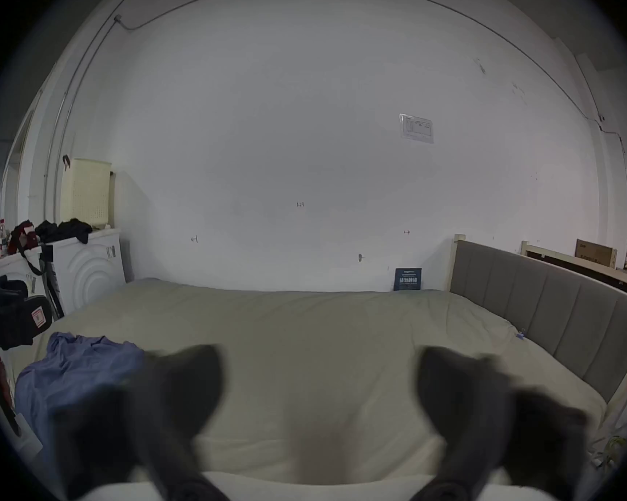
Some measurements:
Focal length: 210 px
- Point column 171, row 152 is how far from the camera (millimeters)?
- It's roughly 1024 millimeters from the lens.
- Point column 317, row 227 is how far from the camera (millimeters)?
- It's roughly 1102 millimeters from the lens.
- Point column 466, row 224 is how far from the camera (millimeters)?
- It's roughly 1090 millimeters from the lens.
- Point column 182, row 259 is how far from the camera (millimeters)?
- It's roughly 1135 millimeters from the lens.
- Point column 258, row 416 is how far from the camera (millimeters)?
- It's roughly 341 millimeters from the lens.
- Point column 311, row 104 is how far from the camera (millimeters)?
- It's roughly 984 millimeters from the lens.
